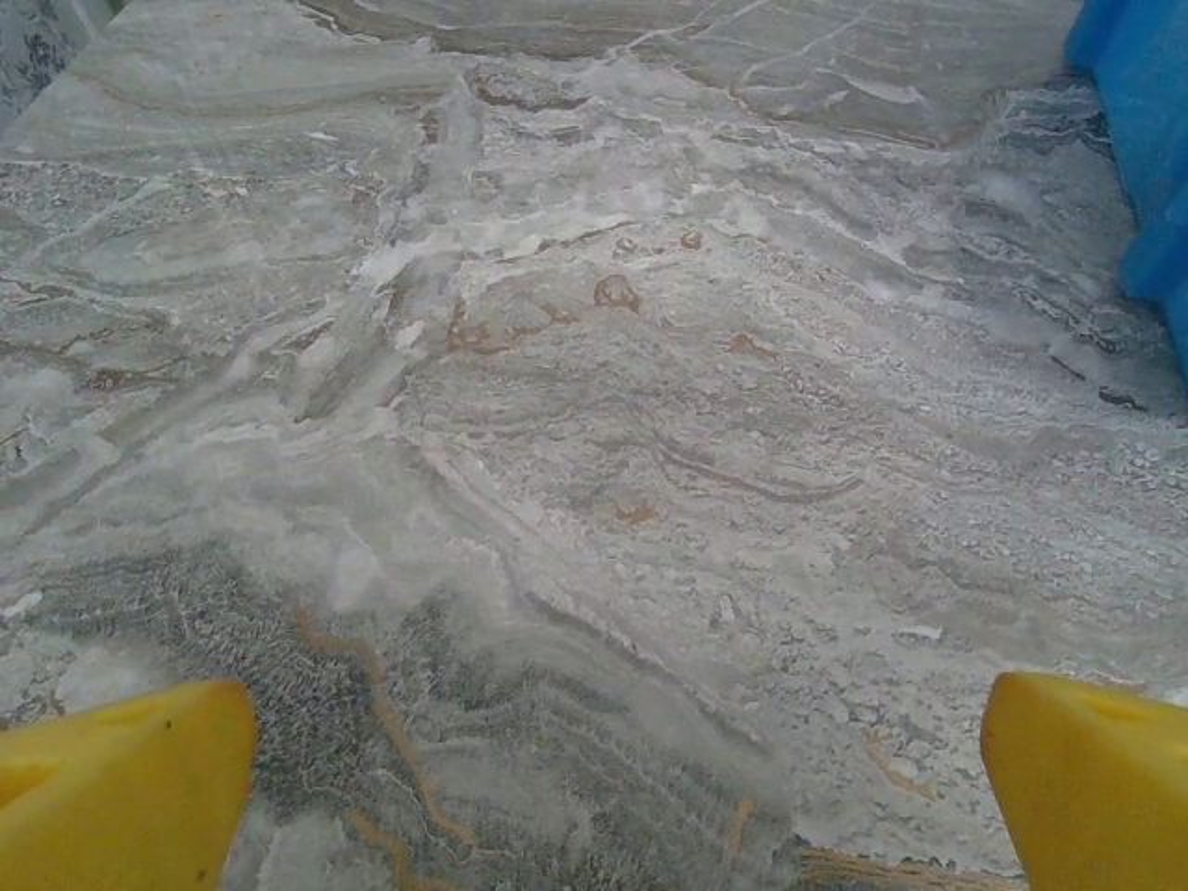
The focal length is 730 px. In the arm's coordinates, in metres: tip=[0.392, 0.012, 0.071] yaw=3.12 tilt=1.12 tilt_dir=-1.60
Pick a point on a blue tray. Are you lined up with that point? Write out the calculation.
Blue tray: pixel (1127, 41)
Where the gripper would land if it went straight down: (612, 813)
Offset right in the picture ≈ 0.185 m
Offset up in the picture ≈ 0.244 m
Picture right, in the arm's axes = (cos(yaw), sin(yaw)) = (cos(3.12), sin(3.12)) = (-1.000, 0.022)
Picture up, in the arm's axes = (-sin(yaw), cos(yaw)) = (-0.022, -1.000)
Move = offset right × picture right + offset up × picture up = 0.185 × (-1.000, 0.022) + 0.244 × (-0.022, -1.000) = (-0.190, -0.240) m
Goal = tip + move = (0.392, 0.012) + (-0.190, -0.240) = (0.202, -0.228) m
Length of the move = √((-0.190)² + (-0.240)²) = 0.306 m
Lined up (within 0.02 m)? 0.306 ≥ 0.02, so no
